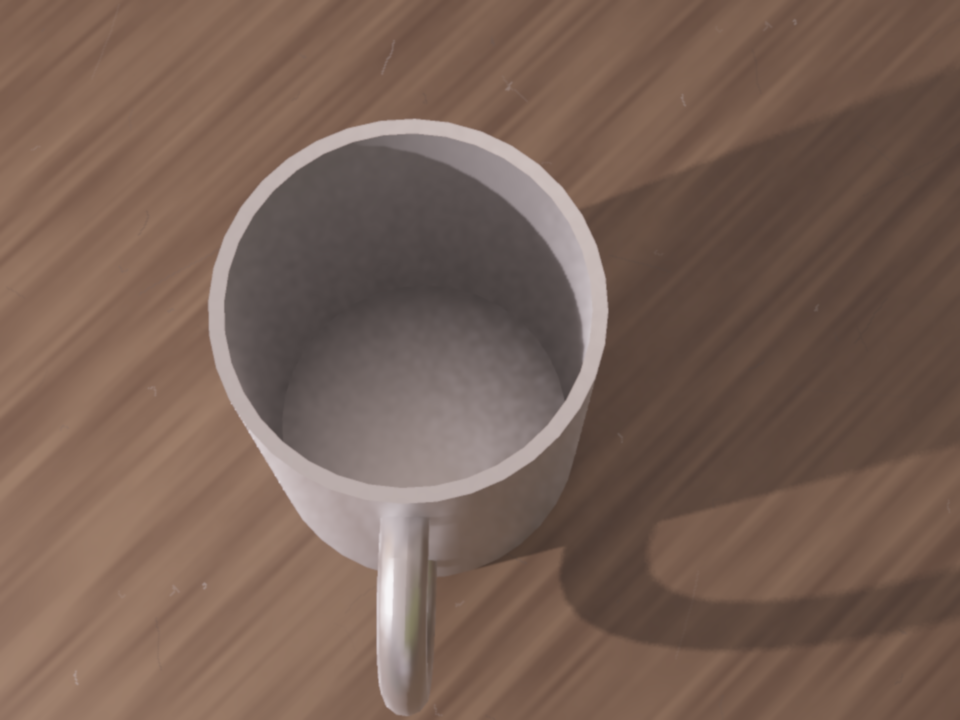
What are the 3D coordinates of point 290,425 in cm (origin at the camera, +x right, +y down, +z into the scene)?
(-4.8, 1.6, 44.8)

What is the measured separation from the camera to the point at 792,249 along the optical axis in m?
0.463

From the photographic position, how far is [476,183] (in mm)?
375

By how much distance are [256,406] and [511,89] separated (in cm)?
13.5

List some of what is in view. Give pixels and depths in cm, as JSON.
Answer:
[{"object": "mug", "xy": [411, 356], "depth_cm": 45.2}]

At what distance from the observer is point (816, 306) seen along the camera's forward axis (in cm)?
46.0

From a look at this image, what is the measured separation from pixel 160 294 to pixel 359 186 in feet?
0.333

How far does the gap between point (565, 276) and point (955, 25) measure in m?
0.165

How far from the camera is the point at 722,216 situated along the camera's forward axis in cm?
46.6

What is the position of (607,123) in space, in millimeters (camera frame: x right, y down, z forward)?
(34, -63, 472)

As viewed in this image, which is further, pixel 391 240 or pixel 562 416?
pixel 391 240

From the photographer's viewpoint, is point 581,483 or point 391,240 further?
point 581,483

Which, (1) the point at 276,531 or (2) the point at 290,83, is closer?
(1) the point at 276,531

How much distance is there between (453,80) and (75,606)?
168 millimetres

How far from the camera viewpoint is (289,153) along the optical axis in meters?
0.470

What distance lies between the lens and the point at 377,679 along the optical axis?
1.431ft

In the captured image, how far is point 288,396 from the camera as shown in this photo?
450 mm

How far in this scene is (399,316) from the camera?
45.5cm
